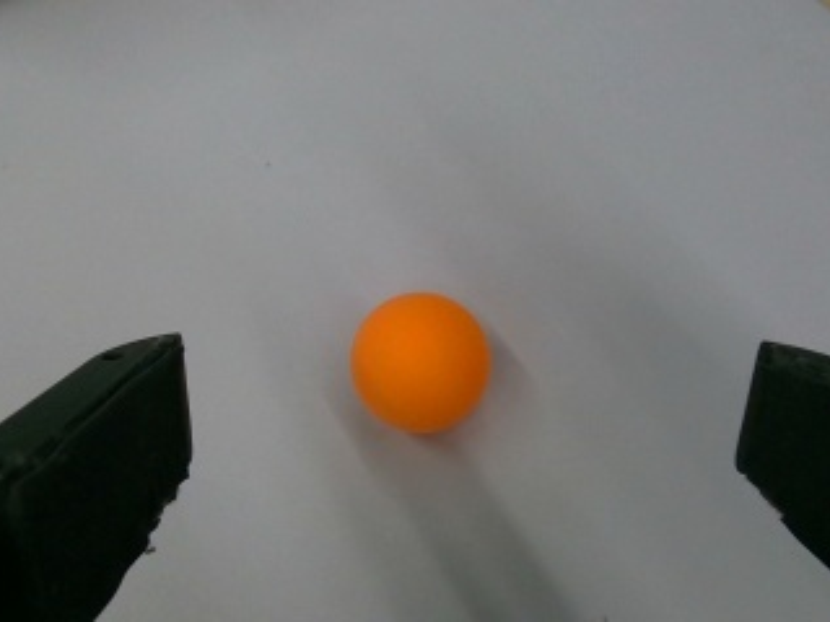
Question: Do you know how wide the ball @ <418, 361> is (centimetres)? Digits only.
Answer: 3.8

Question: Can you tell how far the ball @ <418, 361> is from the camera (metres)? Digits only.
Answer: 0.146

